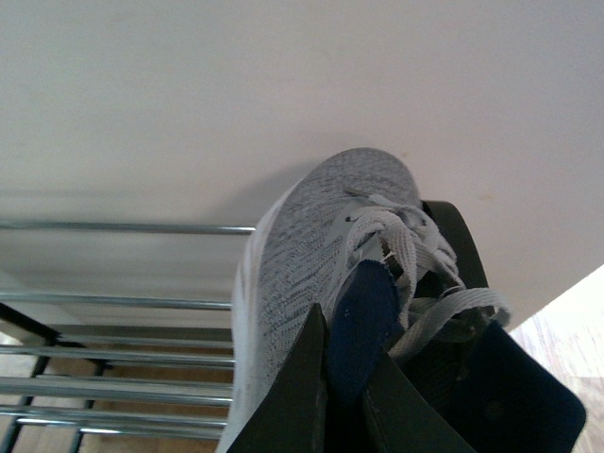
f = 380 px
> Please report the distance between the lens and the surface at (23, 65). (in centimetres)
21.9
> Quick check: how far is the surface at (54, 17) from the surface at (560, 118) in centimetres?
30.9
> Check whether the surface at (291, 302) lies at a greater depth than the surface at (560, 118).
no
> The surface at (83, 210) is it farther from camera than the wall seen at (282, 86)?
yes
> Can you tell how far the surface at (54, 17) is from the camera in centimetres?
19.9
> Say the depth of the surface at (208, 94). (in centimetres)
23.2
> Give an estimate of the distance between the wall seen at (282, 86) and the surface at (208, 94). (in centimetres)
4.7
> Please verify whether the lens is less than 12 cm from the surface at (293, 63).
no
